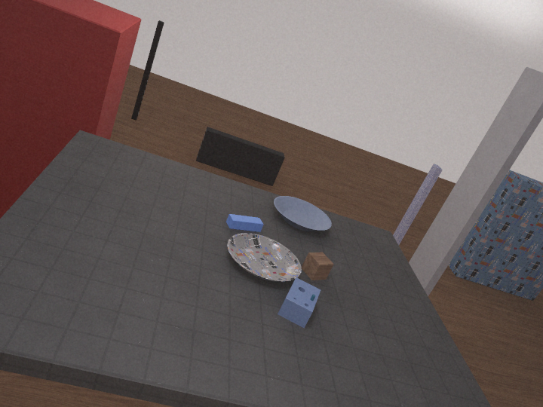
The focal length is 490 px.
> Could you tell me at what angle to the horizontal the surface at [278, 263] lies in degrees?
Approximately 1 degree.
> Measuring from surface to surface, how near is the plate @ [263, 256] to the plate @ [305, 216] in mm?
Approximately 108 mm.
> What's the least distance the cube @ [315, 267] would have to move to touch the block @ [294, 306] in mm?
Approximately 75 mm.
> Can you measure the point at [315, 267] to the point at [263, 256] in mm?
Approximately 98 mm.
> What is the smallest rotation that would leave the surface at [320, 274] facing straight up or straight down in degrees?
Approximately 90 degrees.
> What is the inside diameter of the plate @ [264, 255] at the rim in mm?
Approximately 134 mm.
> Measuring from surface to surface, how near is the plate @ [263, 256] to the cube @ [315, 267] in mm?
Approximately 15 mm.
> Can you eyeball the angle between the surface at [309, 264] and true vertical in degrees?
Approximately 0 degrees.
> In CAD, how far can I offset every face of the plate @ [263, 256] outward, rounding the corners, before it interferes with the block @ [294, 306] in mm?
Approximately 9 mm.
